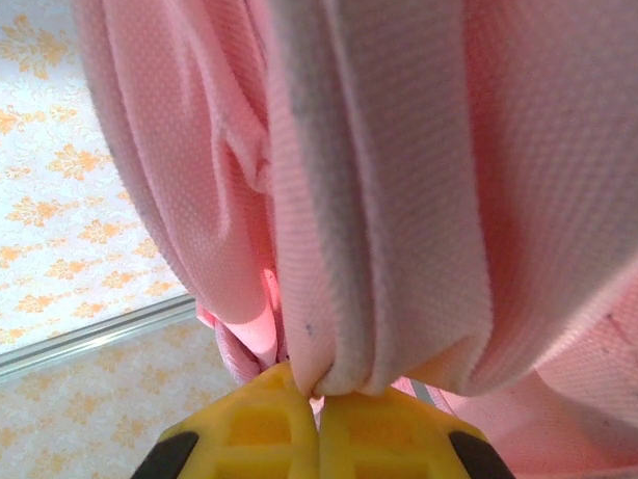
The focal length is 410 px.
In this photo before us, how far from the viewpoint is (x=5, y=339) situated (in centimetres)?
69.0

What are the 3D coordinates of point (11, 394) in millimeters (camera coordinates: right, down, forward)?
(-539, 272, 714)

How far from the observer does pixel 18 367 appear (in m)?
0.723

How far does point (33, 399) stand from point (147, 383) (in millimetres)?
185

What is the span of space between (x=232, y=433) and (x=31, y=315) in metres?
0.769

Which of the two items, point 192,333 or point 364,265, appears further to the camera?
point 192,333

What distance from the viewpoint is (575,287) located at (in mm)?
64

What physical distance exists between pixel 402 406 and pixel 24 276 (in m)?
0.684

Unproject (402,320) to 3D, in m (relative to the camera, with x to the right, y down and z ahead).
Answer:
(0.012, 0.012, 0.061)

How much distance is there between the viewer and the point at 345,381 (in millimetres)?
66

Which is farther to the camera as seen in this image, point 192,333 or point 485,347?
point 192,333

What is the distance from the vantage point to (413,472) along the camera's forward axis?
5.9cm

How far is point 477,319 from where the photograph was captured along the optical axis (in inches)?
2.63

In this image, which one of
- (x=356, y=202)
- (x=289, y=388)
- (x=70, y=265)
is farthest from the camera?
(x=70, y=265)

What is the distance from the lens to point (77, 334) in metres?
0.767

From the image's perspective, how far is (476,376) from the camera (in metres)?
0.075

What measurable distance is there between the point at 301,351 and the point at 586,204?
1.91 inches

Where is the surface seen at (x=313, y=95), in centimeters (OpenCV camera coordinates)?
(-0.1, -1.7, 4.8)

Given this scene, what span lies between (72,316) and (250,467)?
80.6 cm

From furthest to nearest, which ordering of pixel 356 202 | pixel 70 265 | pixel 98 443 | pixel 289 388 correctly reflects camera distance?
pixel 98 443
pixel 70 265
pixel 289 388
pixel 356 202

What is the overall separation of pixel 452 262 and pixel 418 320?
1.0cm

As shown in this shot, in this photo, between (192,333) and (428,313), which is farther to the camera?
(192,333)

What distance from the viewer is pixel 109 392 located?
29.47 inches
